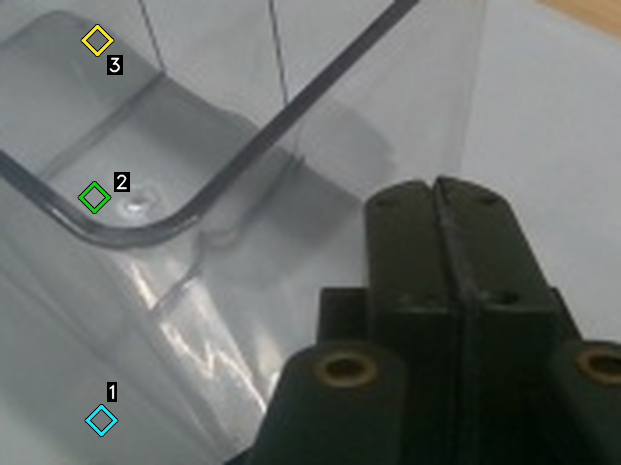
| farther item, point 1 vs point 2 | Point 2. |
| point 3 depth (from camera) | 20.2 centimeters. |
